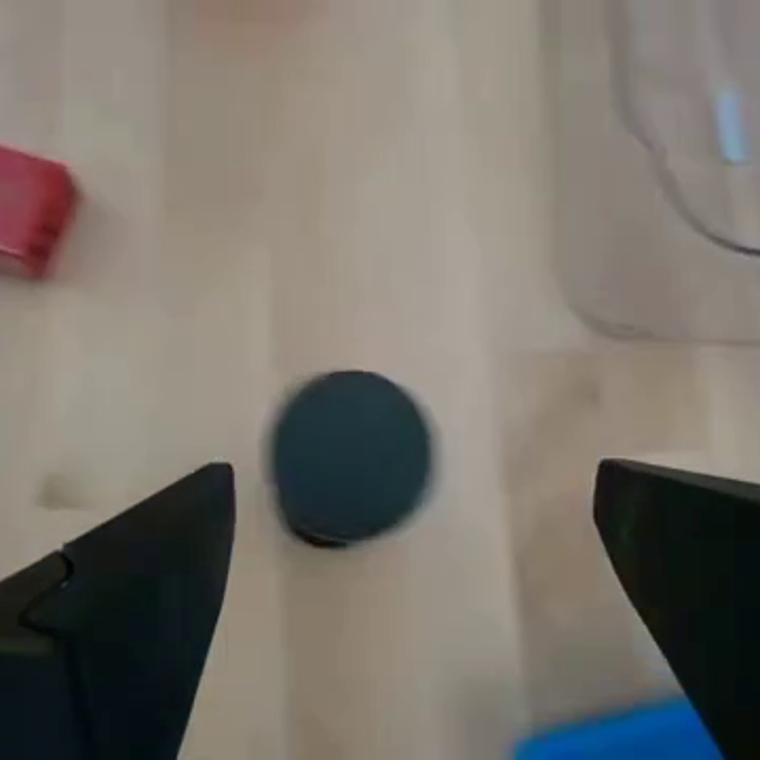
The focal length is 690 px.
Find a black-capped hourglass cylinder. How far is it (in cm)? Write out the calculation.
Position in the image: (351, 457)
Edge pixels: (351, 370), (351, 545)
Apparent size = 545 − 370 = 175 px
Physical size ≈ 4.7 cm
Depth = focal length × physical size ÷ apparent size = 690 × 4.7 ÷ 175 = 18.5 cm
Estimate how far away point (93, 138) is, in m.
0.310
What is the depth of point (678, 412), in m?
0.300
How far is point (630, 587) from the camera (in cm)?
9.6
